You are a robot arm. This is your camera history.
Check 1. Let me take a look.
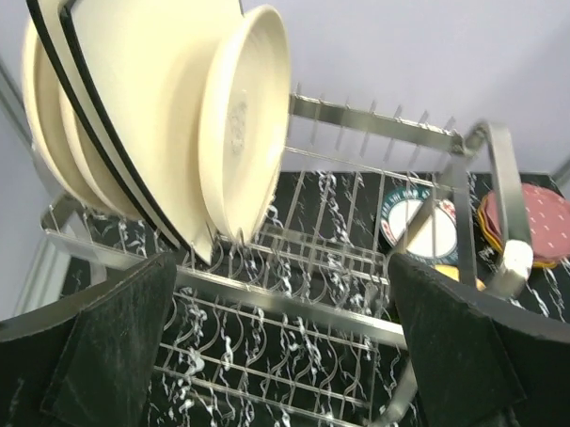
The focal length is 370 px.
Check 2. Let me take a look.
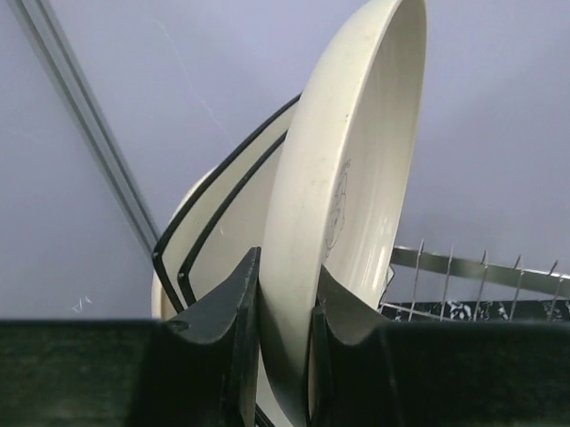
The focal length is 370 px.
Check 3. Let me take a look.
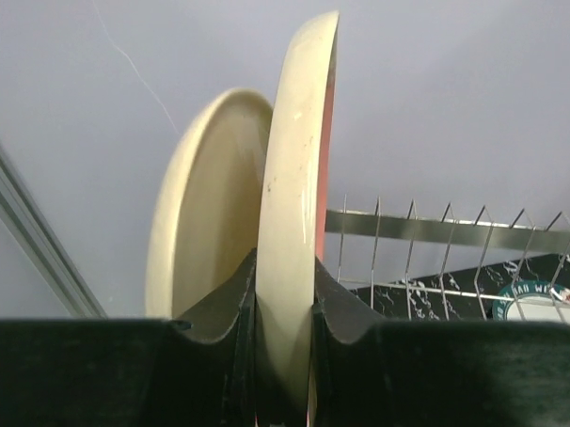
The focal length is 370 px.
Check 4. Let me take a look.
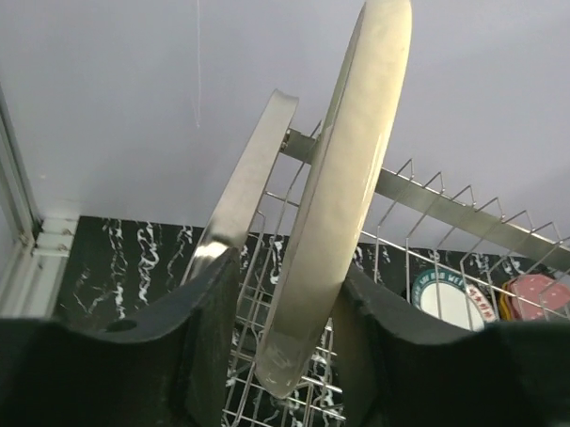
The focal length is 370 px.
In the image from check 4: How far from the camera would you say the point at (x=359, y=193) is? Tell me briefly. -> It's roughly 11 cm from the lens.
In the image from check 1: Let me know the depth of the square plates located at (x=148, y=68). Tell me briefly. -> Estimated at 23 cm.
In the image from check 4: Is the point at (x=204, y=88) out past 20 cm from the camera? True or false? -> true
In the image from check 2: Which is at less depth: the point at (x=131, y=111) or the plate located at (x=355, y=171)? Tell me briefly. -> That's the plate located at (x=355, y=171).
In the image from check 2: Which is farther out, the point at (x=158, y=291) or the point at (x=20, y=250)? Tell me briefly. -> The point at (x=20, y=250) is farther.
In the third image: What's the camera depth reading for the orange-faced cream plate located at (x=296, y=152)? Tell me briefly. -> The depth is 10 cm.
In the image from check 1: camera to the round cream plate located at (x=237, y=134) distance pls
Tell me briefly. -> Roughly 33 cm.
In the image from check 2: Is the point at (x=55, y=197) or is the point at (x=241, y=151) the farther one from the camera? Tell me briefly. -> The point at (x=55, y=197) is further away.
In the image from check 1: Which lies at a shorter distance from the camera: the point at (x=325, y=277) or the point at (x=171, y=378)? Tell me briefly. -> It looks like the point at (x=171, y=378) is nearer.
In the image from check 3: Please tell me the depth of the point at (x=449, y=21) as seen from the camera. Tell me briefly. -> 42 cm, roughly.
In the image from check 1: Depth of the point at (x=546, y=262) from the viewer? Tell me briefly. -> The point at (x=546, y=262) sits about 72 cm away.
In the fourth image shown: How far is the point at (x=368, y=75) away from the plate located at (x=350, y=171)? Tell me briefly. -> The distance is about 3 cm.
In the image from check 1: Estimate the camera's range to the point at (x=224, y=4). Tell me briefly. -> That's 32 cm.
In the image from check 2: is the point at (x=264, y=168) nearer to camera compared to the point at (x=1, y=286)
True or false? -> true
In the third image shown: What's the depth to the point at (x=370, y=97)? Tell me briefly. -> I'd say 46 cm.
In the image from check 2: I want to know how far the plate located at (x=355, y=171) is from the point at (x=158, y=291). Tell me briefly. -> Straight line: 15 cm.
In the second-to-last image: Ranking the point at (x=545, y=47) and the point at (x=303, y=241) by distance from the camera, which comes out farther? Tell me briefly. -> Farther: the point at (x=545, y=47)
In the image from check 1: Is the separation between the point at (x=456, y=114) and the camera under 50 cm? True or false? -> false
